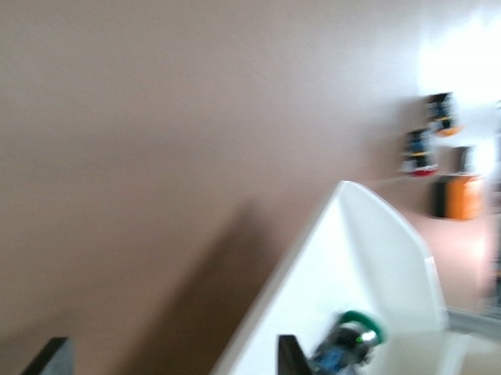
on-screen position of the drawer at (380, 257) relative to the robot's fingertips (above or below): Above.
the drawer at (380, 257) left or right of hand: Right.
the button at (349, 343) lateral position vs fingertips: Right: 0.143 meters.
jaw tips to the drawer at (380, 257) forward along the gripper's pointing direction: 0.221 meters.
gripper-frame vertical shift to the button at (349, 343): Down: 0.080 meters.
